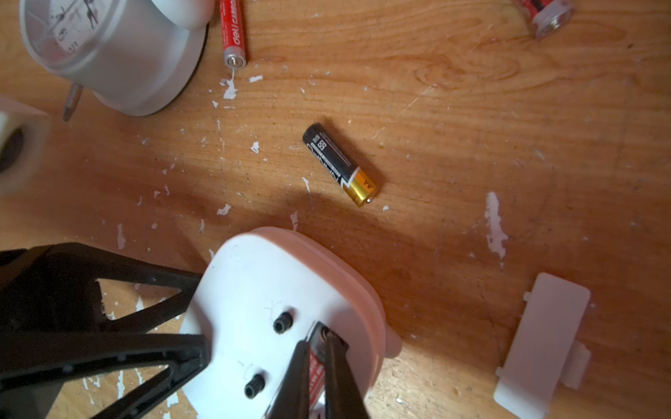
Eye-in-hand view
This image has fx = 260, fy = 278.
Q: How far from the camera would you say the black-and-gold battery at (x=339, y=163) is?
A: 132 millimeters.
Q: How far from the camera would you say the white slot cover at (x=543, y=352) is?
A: 114 millimeters.
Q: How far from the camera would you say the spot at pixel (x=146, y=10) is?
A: 141 millimeters.
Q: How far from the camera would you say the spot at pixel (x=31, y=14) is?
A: 156 millimeters.
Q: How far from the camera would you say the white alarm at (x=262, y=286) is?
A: 110 millimeters.
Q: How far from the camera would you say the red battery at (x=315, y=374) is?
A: 88 millimeters.
